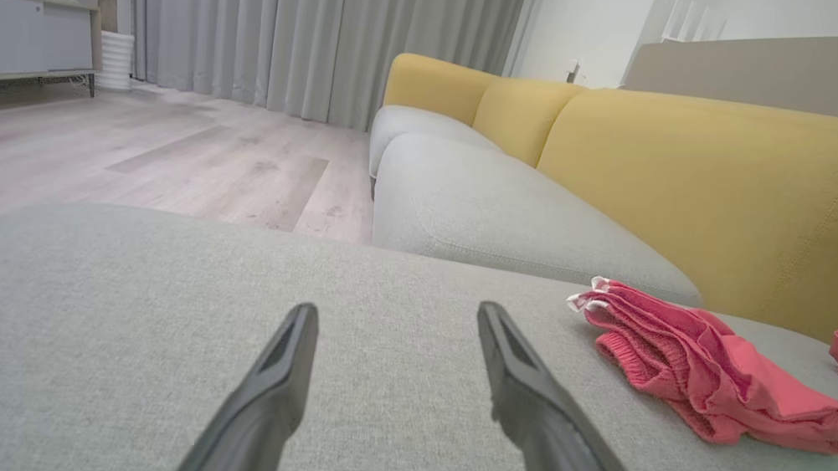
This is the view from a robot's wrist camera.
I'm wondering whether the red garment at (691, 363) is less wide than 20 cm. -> Yes.
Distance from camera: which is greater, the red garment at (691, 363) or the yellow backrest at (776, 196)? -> The yellow backrest.
